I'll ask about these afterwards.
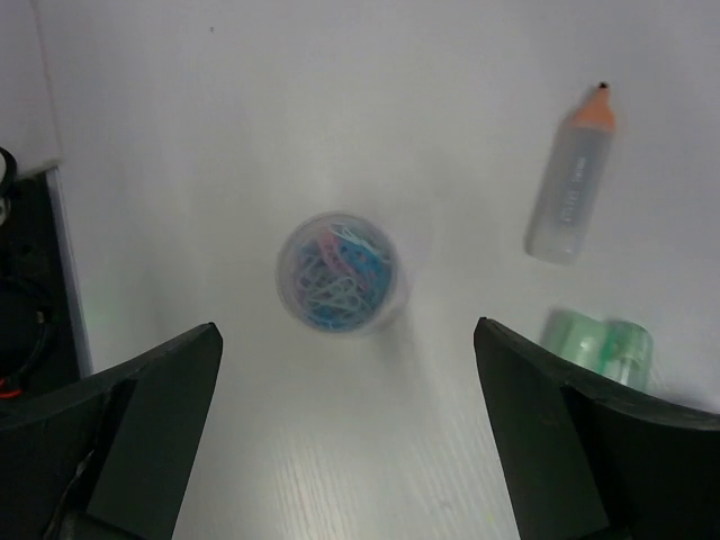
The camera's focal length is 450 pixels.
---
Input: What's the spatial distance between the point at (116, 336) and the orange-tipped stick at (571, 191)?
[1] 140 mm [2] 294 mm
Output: [2] 294 mm
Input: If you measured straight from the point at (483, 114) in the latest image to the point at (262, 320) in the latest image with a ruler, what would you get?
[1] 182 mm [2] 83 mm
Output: [1] 182 mm
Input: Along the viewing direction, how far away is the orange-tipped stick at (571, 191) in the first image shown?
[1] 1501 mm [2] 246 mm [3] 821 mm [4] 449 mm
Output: [2] 246 mm
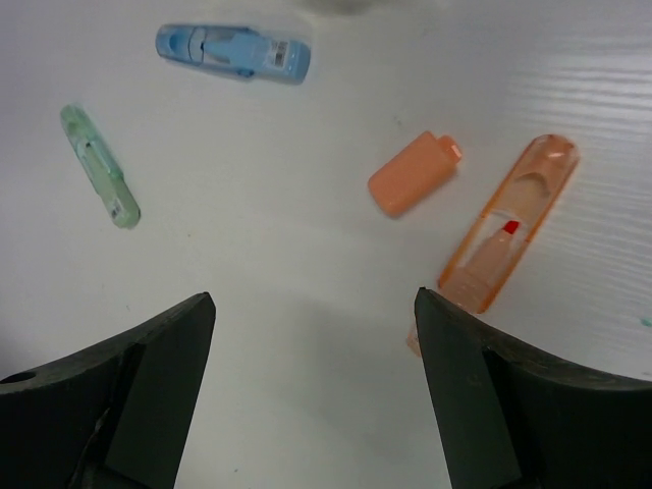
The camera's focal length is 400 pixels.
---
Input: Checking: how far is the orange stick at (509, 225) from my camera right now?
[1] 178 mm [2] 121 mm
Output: [1] 178 mm
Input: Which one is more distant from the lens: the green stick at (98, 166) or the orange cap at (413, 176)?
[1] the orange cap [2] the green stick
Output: [2] the green stick
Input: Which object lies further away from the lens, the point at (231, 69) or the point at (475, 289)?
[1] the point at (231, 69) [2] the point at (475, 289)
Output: [1] the point at (231, 69)
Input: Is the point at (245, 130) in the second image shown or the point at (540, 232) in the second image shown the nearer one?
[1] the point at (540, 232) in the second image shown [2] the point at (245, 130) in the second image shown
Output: [1] the point at (540, 232) in the second image shown
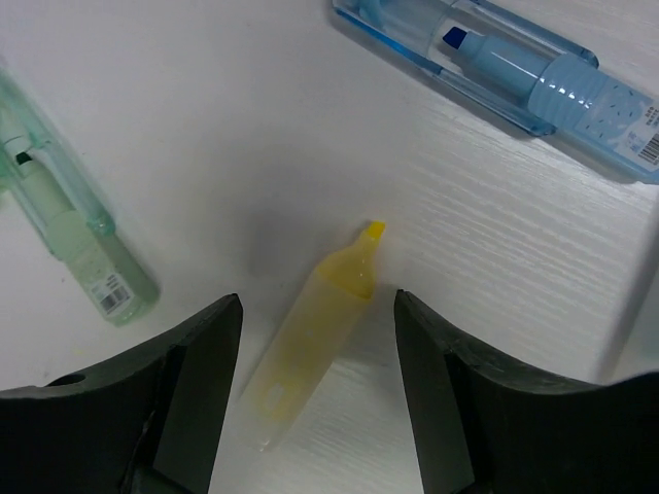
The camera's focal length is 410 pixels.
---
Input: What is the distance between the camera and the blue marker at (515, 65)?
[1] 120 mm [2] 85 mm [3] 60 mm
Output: [1] 120 mm
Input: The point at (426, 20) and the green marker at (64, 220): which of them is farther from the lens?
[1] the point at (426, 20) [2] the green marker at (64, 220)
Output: [2] the green marker at (64, 220)
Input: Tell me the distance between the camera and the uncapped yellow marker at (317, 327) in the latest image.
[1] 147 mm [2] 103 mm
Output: [1] 147 mm
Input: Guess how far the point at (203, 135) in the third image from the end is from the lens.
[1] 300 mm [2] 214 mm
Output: [1] 300 mm
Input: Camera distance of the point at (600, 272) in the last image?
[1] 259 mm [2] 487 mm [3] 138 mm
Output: [3] 138 mm
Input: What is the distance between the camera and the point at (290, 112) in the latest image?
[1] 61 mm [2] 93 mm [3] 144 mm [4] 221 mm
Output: [3] 144 mm
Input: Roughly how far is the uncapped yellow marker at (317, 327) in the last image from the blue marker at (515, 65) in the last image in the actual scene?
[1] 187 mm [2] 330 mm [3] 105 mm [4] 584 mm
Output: [3] 105 mm
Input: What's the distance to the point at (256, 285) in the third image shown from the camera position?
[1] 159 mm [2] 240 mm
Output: [1] 159 mm
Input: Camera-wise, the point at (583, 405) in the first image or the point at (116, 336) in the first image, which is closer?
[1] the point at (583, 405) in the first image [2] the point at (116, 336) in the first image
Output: [1] the point at (583, 405) in the first image
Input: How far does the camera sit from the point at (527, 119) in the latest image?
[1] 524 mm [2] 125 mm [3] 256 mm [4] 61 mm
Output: [2] 125 mm
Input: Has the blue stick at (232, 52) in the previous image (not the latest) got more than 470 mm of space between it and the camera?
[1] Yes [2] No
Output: [2] No
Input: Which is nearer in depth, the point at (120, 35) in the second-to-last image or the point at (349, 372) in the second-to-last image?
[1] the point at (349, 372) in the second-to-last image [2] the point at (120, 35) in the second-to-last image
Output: [1] the point at (349, 372) in the second-to-last image
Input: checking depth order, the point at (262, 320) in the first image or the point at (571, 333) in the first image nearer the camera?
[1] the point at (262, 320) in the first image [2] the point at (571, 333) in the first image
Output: [2] the point at (571, 333) in the first image
